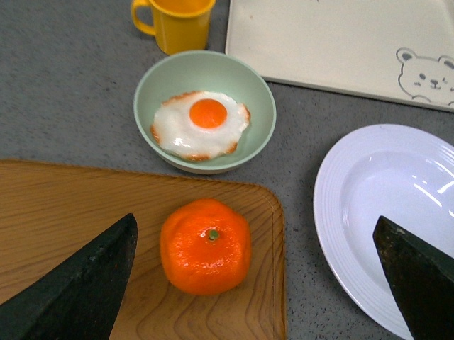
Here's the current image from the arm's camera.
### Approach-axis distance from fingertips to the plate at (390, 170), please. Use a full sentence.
Depth-wise, along the approach, the plate at (390, 170) lies in front of the fingers by 202 mm.

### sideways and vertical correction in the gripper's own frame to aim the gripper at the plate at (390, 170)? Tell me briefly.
Shift 178 mm right and 90 mm down.

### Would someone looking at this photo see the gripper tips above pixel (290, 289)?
Yes.

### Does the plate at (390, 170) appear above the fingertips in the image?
Yes.

